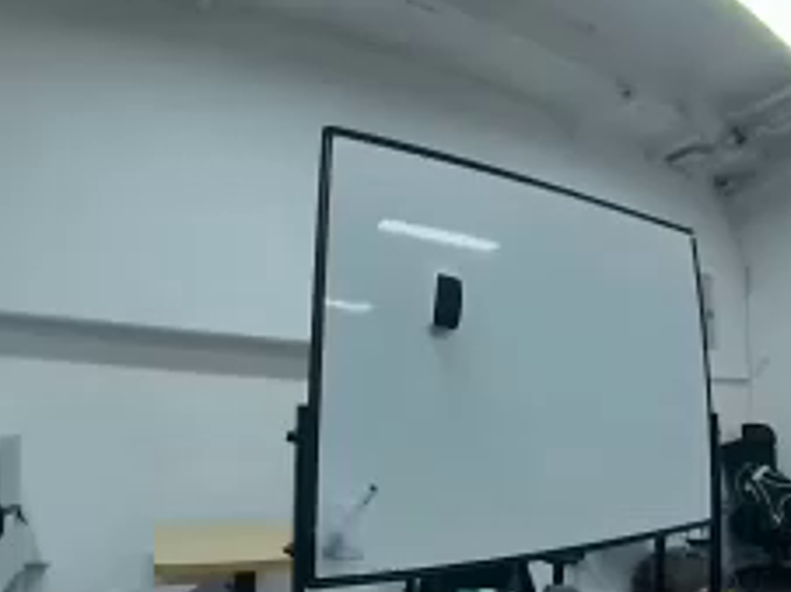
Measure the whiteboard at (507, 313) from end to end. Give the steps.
True size: about 90.4 cm
Edges: (507, 173), (507, 558)
Apparent size = 558 - 173 = 385 px
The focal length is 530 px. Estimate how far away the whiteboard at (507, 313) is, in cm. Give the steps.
Distance from the camera = focal length * true size / apparent size = 530 * 90.4 / 385 = 124.4 cm
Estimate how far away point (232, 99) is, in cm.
232.7
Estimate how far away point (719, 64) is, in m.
2.882
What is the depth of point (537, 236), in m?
1.274
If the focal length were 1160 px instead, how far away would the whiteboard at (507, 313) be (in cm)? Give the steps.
Distance from the camera = focal length * true size / apparent size = 1160 * 90.4 / 385 = 272.4 cm
